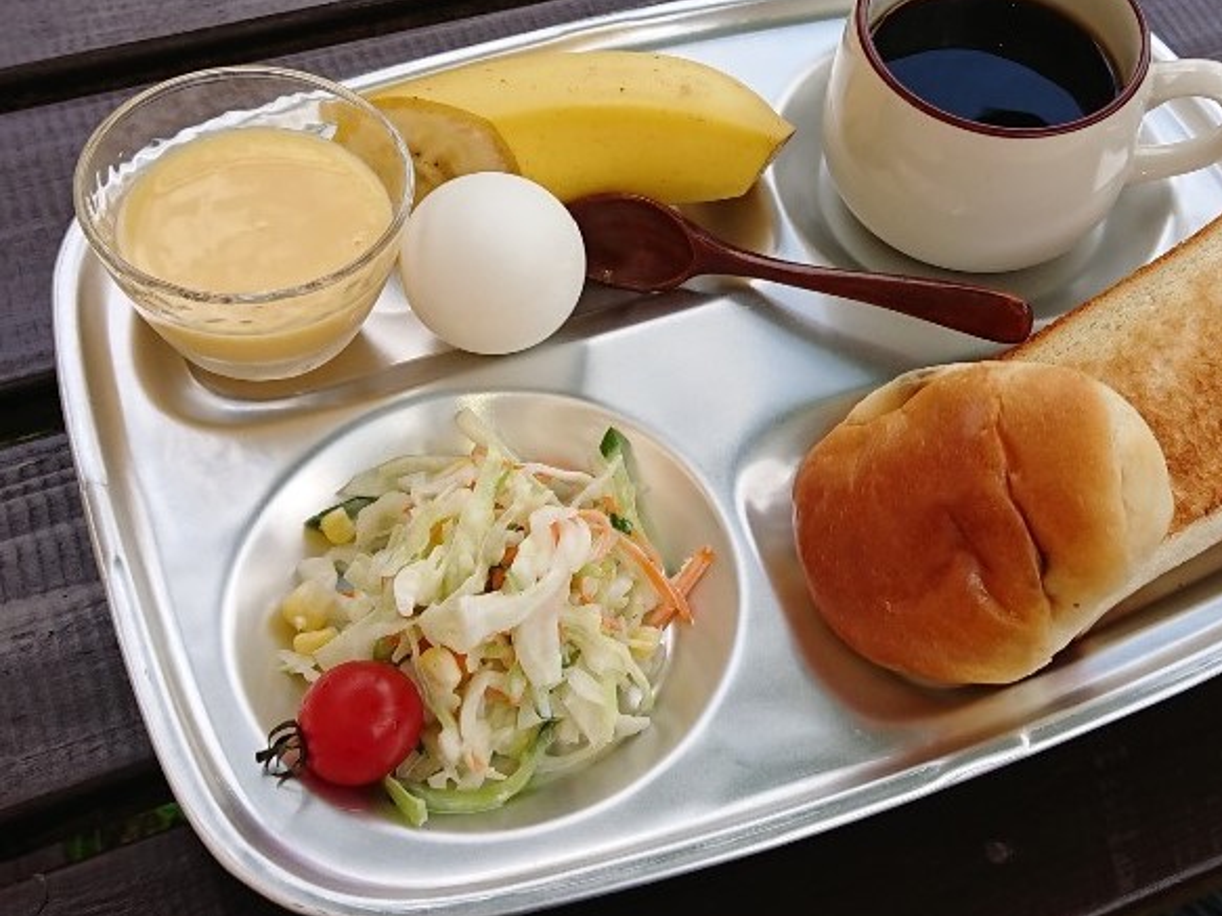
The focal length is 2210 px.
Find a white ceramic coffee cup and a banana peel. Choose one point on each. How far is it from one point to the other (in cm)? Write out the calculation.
White ceramic coffee cup: pixel (1007, 166), depth ≈ 58.3 cm
Banana peel: pixel (596, 122), depth ≈ 60.1 cm
Offset across the image ≈ 11.1 cm
Depth offset = 60.1 - 58.3 = 1.8 cm
Distance = sqrt(offset across the image^2 + depth offset^2) = sqrt(11.1^2 + 1.8^2) = 11.2 cm
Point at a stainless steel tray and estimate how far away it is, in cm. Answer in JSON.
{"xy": [705, 481], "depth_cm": 58.7}
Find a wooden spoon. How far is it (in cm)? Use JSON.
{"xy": [690, 250], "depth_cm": 61.3}
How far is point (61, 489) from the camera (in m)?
0.589
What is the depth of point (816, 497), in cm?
56.5
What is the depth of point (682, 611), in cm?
57.2
